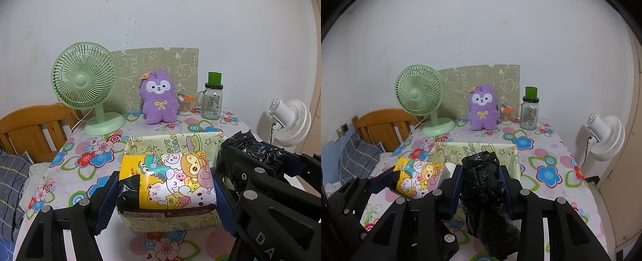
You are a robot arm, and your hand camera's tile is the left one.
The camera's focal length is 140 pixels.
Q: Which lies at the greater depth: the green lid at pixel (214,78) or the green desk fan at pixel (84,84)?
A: the green lid
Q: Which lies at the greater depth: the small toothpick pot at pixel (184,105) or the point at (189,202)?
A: the small toothpick pot at pixel (184,105)
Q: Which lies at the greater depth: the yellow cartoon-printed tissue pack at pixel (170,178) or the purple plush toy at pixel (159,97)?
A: the purple plush toy
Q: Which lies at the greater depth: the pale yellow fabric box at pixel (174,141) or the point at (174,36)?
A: the point at (174,36)
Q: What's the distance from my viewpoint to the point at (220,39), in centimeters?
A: 51.7 centimeters
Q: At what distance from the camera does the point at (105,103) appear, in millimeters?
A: 619 millimeters
